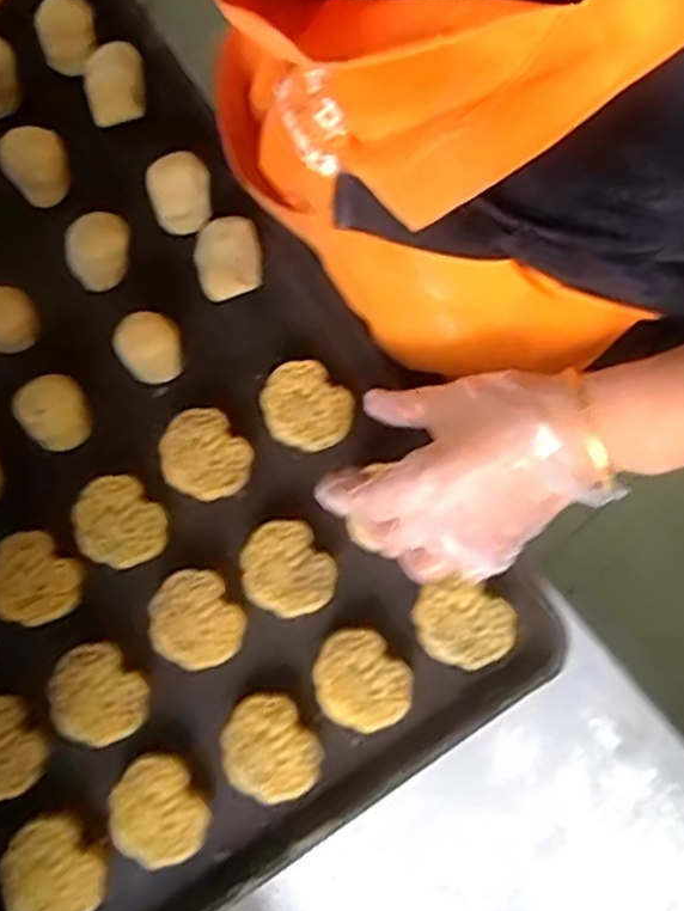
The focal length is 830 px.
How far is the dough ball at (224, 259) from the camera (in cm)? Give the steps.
Edge pixels: (226, 216), (226, 302)
Physical span ≈ 6.1 cm
Span in the image = 302 − 216 = 86 px
Distance = focal length × physical span ÷ span in the image = 830 × 6.1 ÷ 86 = 58.9 cm
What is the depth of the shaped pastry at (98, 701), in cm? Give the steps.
Edge pixels: (98, 642), (98, 749)
Physical span ≈ 6.8 cm
Span in the image = 749 − 642 = 107 px
Distance = focal length × physical span ÷ span in the image = 830 × 6.8 ÷ 107 = 52.7 cm
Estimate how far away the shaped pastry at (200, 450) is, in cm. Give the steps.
Edge pixels: (159, 455), (254, 455)
Physical span ≈ 6.5 cm
Span in the image = 254 − 159 = 95 px
Distance = focal length × physical span ÷ span in the image = 830 × 6.5 ÷ 95 = 56.8 cm
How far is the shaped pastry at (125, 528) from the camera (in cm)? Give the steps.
Edge pixels: (71, 522), (168, 522)
Physical span ≈ 6.4 cm
Span in the image = 168 − 71 = 97 px
Distance = focal length × physical span ÷ span in the image = 830 × 6.4 ÷ 97 = 54.8 cm
